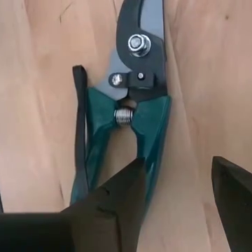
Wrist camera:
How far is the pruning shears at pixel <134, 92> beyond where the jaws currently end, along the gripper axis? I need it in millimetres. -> Something like 25 mm.
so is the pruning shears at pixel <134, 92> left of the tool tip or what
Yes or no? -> Yes.
